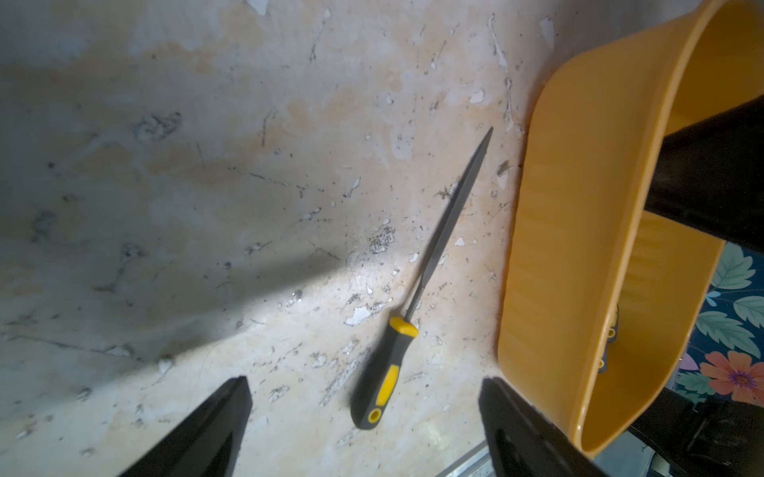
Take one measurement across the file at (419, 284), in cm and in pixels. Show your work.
Actual size ~ 17.0 cm
Edge pixels: (357, 427), (485, 133)
Size in the image = sqrt((485 - 357)**2 + (427 - 133)**2) = 321 px
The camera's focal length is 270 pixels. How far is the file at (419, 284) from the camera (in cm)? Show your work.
Depth = focal length * actual size / size in the image = 270 * 17.0 / 321 = 14.3 cm
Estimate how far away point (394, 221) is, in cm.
14.0
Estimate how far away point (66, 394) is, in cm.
9.4
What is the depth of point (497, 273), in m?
0.190
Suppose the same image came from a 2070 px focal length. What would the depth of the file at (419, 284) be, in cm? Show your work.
Depth = focal length * actual size / size in the image = 2070 * 17.0 / 321 = 109.6 cm
